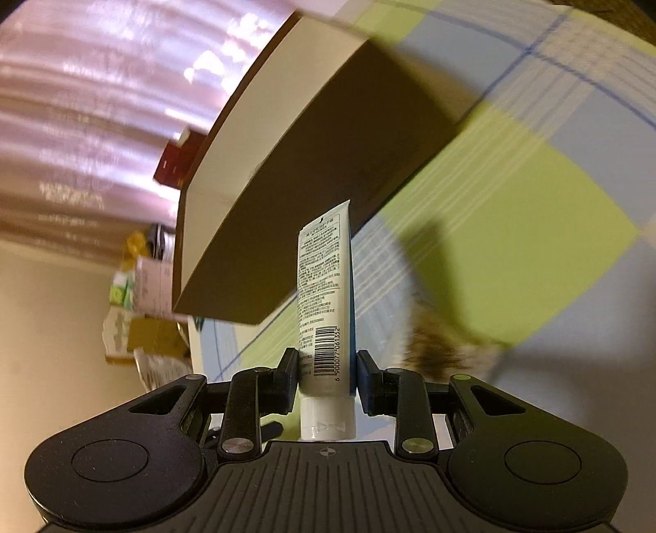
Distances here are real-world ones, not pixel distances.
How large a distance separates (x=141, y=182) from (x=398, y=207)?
1.565 meters

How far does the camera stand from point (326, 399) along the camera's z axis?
0.121 m

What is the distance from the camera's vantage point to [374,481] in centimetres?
4.7

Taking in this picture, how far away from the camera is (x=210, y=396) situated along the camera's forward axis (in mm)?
86

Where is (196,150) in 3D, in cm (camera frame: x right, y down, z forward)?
(-21.4, -21.6, 43.1)

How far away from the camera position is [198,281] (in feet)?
0.857

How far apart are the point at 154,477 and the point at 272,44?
416 mm

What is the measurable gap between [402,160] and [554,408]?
0.637 ft

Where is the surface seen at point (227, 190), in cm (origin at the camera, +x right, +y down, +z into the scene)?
(-16.4, -15.2, 46.3)

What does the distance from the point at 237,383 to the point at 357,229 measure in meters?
0.205

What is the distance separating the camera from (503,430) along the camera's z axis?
56mm

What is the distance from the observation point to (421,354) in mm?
208

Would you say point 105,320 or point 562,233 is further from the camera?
point 105,320

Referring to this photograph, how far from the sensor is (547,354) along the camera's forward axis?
0.458 ft

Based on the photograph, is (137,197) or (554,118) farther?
(137,197)

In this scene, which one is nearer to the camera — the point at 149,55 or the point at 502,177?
the point at 502,177

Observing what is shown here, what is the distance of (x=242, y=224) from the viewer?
220 mm
